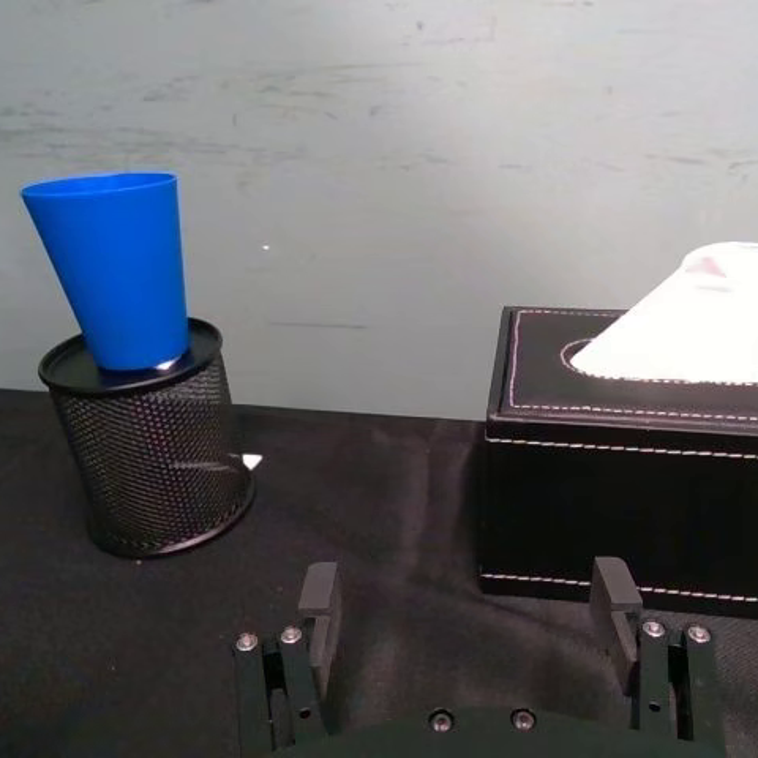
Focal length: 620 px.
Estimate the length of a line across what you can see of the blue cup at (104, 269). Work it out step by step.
Physical span ~ 9.5 cm
Edge pixels: (99, 173), (111, 374)
Span in pixels = sqrt((111 - 99)**2 + (374 - 173)**2) = 201 px
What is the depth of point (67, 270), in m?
0.26
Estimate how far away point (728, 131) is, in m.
0.55
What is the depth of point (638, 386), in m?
0.27
